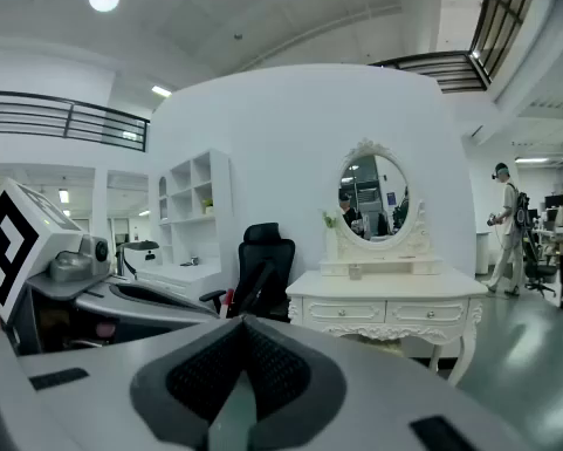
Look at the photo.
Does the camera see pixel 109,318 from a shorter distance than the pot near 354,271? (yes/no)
Yes.
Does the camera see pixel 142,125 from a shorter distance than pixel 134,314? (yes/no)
No.
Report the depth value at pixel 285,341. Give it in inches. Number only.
3.1
